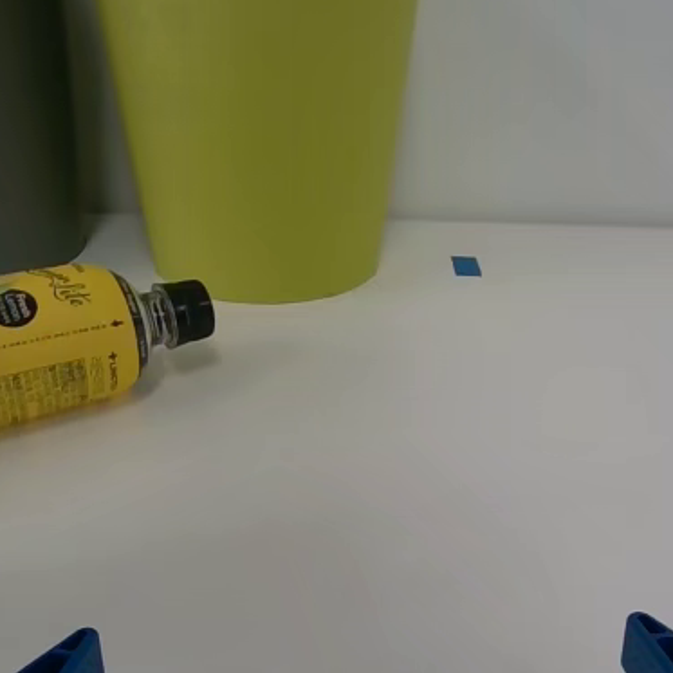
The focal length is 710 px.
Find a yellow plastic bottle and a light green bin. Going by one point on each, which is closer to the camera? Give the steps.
Yellow plastic bottle: pixel (44, 349), depth ≈ 29.4 cm
Light green bin: pixel (264, 69), depth ≈ 36.0 cm
Compare the depths: 29.4 < 36.0
Answer: yellow plastic bottle
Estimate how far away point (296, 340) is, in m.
0.405
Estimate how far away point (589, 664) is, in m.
0.227
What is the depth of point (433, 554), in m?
0.265
